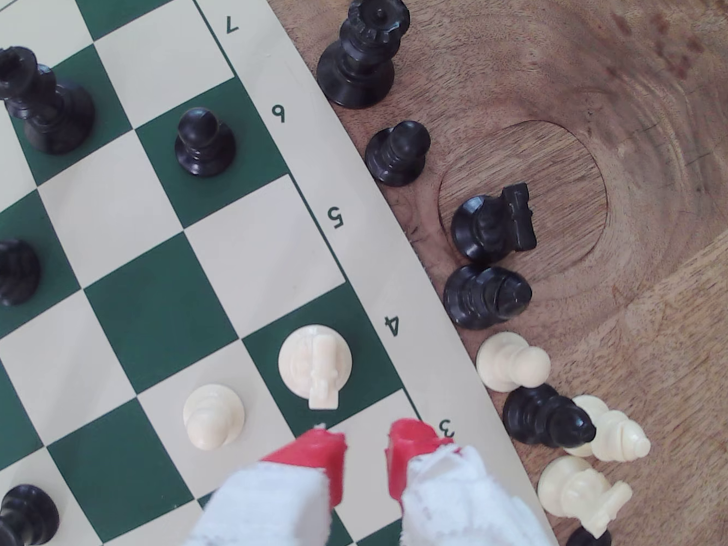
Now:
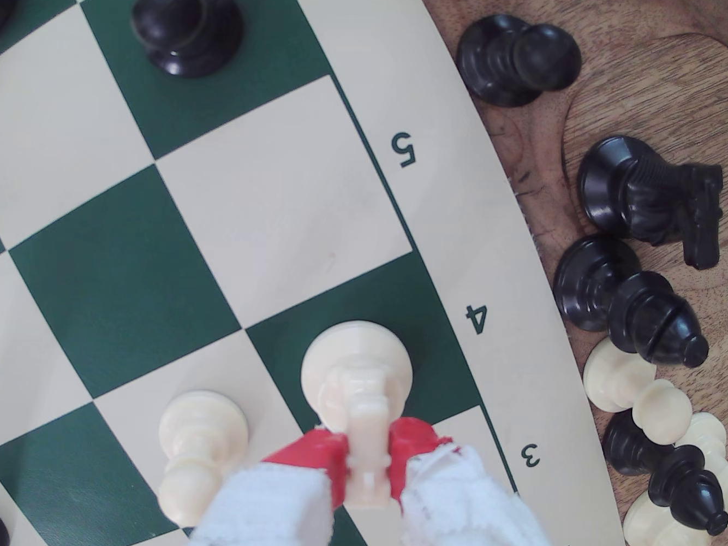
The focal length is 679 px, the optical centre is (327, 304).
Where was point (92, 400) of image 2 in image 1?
[136, 396]
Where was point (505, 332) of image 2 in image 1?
[413, 334]
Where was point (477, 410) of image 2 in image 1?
[401, 392]
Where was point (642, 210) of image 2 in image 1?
[487, 231]
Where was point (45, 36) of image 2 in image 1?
[110, 150]
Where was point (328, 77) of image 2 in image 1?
[287, 175]
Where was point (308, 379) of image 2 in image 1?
[283, 370]
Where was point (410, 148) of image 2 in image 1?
[339, 216]
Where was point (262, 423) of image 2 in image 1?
[254, 405]
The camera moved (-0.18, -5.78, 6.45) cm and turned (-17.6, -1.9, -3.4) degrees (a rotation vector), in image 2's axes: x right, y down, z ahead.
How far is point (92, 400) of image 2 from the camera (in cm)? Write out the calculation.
In image 1: (136, 396)
Lens distortion: too large to triangulate
Depth by eye ≈ 13.5 cm
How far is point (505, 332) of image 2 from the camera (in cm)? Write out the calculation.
In image 1: (413, 334)
Lens distortion: small
Without the rotation = (413, 334) rotated by (17.6, 1.9, 3.4) degrees = (444, 127)
Parallax in y = 127 - 332 = -205 px
Pixels from centre = 127 - 304 = -177 px
Depth = (focal length × move down - pixels from centre × move ahead) / parallax = (679 × (-5.78) - (-177) × 6.45) / (-205) = (-3924.62 - (-1141.65)) / (-205) = -2782.97 / (-205) = 13.6 cm
